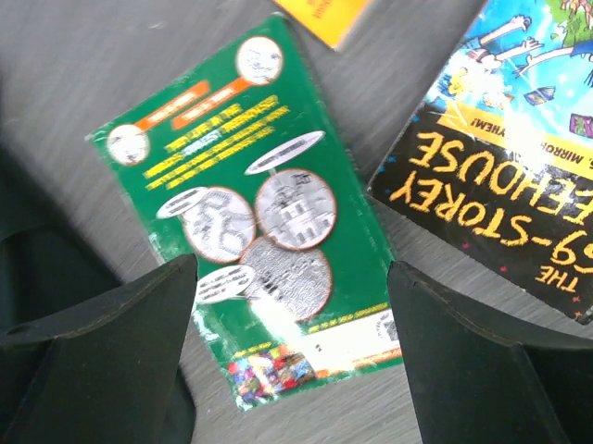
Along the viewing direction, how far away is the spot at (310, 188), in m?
Approx. 0.193m
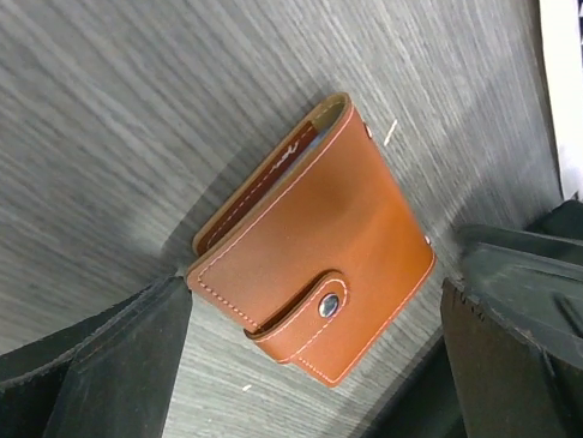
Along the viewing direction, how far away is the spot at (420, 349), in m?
Approx. 0.270m
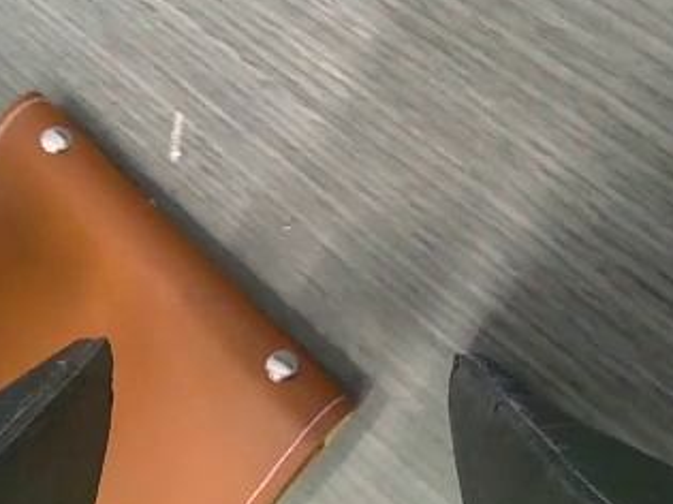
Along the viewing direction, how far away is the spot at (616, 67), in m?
Approx. 0.130m
